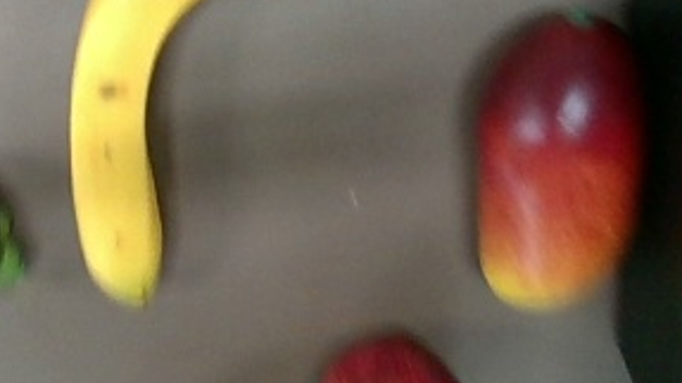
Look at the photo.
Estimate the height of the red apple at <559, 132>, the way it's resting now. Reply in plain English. It stands 6 cm high.
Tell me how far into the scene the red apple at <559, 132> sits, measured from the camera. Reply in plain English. It's 33 cm away.
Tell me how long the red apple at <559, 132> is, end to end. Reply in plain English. Estimated 12 cm.
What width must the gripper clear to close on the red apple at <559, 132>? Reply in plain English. About 6 cm.
